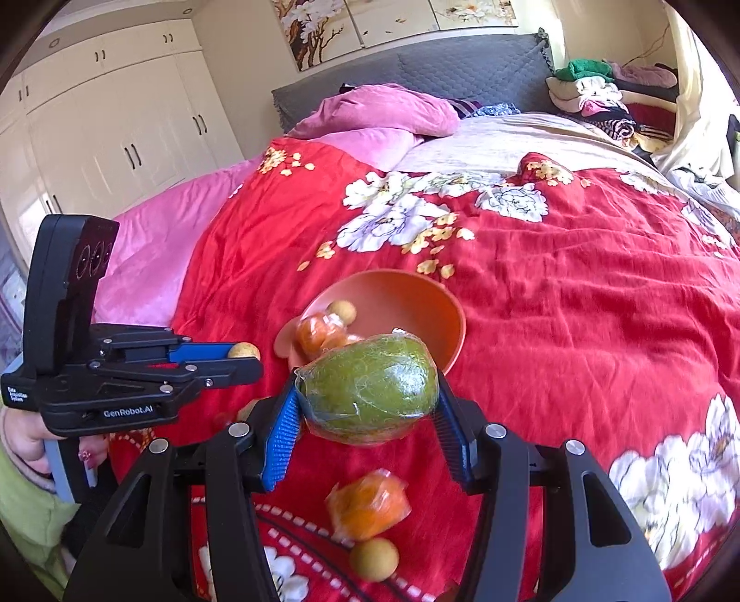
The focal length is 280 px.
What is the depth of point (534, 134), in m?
0.704
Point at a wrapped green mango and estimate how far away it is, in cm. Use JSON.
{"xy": [367, 389], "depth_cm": 8.7}
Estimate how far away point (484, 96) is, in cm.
135.3
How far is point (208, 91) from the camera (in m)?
1.872
